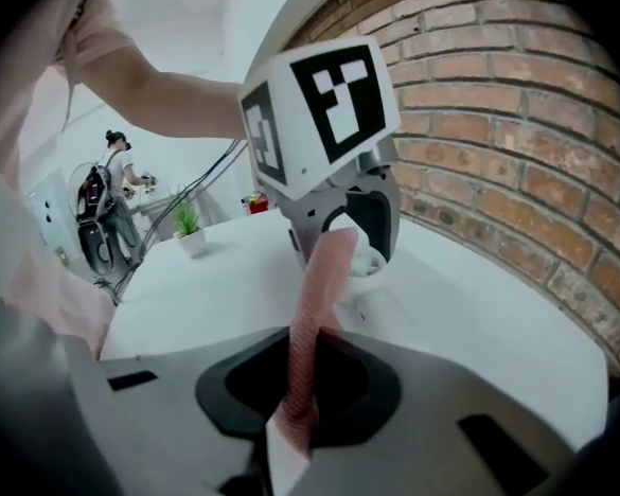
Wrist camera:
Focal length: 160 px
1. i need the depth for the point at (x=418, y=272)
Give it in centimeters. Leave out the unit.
20.4
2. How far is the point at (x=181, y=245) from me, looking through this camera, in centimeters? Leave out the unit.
24.2
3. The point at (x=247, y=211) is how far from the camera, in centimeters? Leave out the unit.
147.0
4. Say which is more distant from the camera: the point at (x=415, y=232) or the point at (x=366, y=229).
point at (x=415, y=232)
